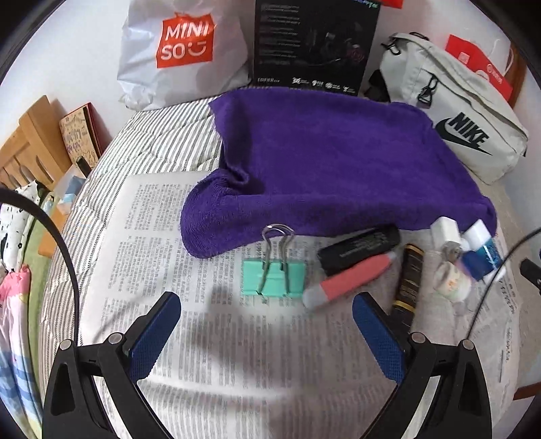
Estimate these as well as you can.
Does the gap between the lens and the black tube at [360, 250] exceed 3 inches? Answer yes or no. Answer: yes
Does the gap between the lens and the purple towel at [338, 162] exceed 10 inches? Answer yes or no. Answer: no
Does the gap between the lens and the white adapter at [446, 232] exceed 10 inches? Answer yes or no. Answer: no
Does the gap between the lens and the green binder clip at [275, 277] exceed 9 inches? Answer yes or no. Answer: no
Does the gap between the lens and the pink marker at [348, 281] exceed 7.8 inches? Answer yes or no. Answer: no
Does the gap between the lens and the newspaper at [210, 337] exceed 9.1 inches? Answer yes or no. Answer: no
